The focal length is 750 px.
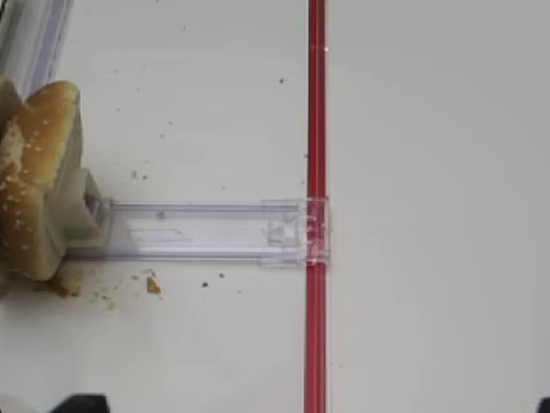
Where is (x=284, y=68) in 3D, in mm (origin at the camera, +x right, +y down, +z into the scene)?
(5, -75, 416)

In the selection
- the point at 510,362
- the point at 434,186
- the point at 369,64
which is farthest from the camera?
the point at 369,64

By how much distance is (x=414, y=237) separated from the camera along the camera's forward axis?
13.78 inches

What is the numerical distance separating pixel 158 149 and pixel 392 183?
0.118 meters

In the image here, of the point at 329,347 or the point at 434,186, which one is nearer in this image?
the point at 329,347

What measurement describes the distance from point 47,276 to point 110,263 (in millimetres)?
39

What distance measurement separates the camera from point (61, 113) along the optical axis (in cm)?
29.9

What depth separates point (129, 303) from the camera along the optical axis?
337 mm

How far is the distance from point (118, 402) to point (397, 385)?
0.113 metres

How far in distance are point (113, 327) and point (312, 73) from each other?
174mm

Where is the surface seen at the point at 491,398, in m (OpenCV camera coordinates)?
(0.090, 0.079, 0.304)

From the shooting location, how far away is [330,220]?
0.358 metres

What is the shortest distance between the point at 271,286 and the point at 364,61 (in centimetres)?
14.8

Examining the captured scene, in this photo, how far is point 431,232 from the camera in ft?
1.153

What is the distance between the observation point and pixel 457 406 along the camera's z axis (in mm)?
303

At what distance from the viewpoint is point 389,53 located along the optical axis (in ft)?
1.377

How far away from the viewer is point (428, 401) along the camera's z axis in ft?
0.999

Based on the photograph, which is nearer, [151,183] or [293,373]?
[293,373]

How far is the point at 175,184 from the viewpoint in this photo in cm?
37.2

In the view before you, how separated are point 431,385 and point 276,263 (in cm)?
8.9

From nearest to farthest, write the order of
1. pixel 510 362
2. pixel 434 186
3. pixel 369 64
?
1. pixel 510 362
2. pixel 434 186
3. pixel 369 64

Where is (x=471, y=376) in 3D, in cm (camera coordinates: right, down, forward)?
(8.2, 7.1, 31.0)

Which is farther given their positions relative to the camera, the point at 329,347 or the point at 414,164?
the point at 414,164
